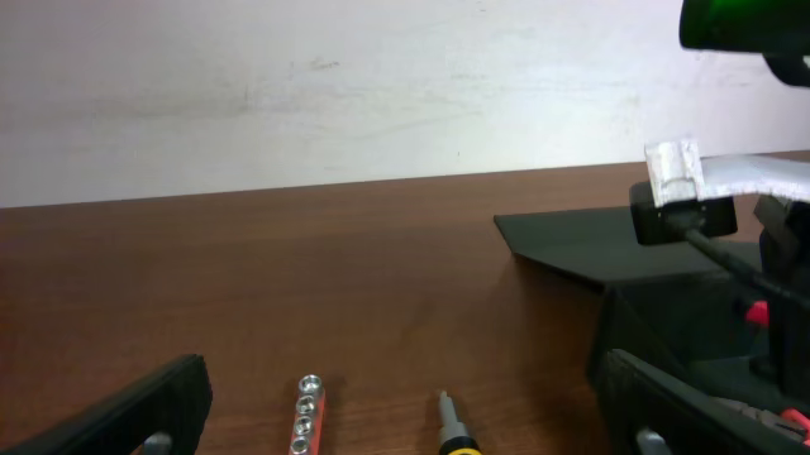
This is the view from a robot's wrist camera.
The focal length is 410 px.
Q1. How far am I from the screwdriver, measured at the fingertips? In meters, please. Round it.
A1. 0.17 m from the fingertips.

